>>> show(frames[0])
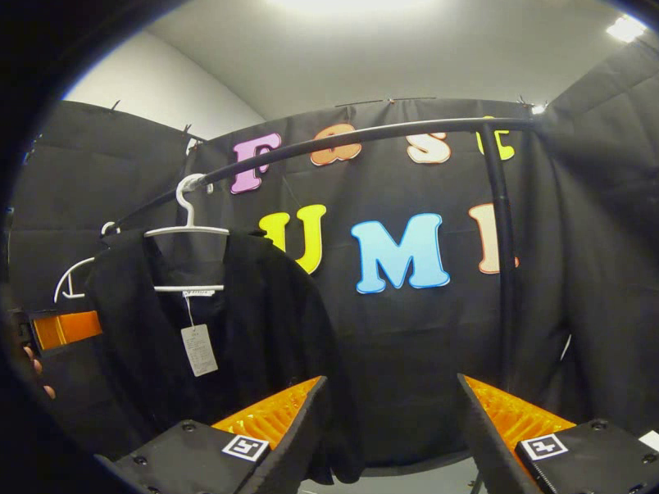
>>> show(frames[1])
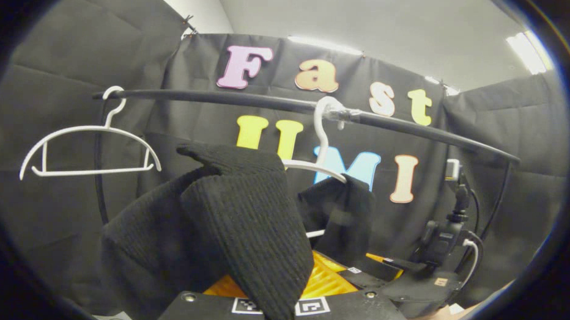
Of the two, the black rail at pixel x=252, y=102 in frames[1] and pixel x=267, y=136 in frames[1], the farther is pixel x=267, y=136 in frames[1].
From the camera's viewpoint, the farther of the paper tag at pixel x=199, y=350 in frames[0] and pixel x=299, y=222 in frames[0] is pixel x=299, y=222 in frames[0].
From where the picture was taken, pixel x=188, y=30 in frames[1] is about 45.9 inches away.
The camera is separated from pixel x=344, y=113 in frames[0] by 46.0 inches.
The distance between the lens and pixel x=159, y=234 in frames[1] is 4.6 inches.
